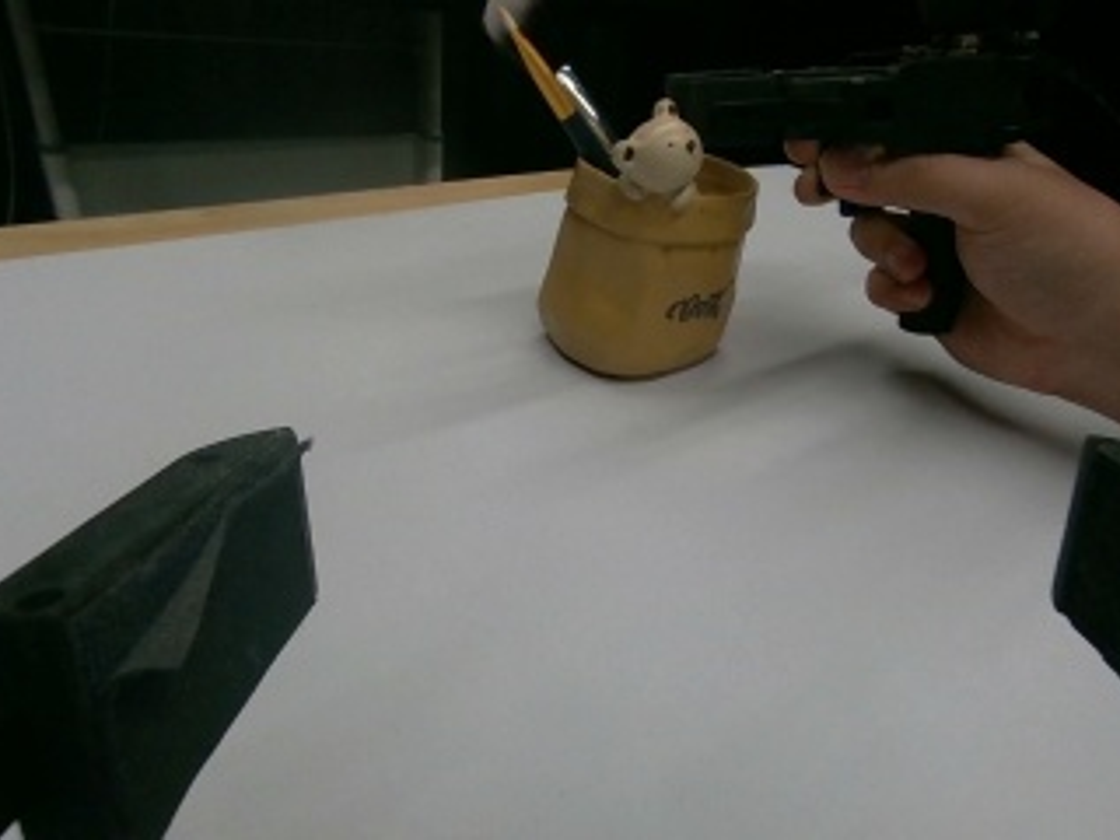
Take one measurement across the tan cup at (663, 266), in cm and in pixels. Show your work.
Real size ≈ 7.4 cm
Edges: (558, 238), (733, 286)
Apparent size = √((733 − 558)² + (286 − 238)²) = 181 px
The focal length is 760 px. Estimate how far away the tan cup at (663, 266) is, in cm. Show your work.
Depth = focal length × real size / apparent size = 760 × 7.4 / 181 = 31.1 cm
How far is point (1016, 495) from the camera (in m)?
0.287
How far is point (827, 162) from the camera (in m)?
0.283
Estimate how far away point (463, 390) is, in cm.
29.2
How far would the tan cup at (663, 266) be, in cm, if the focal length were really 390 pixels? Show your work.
Depth = focal length × real size / apparent size = 390 × 7.4 / 181 = 15.9 cm
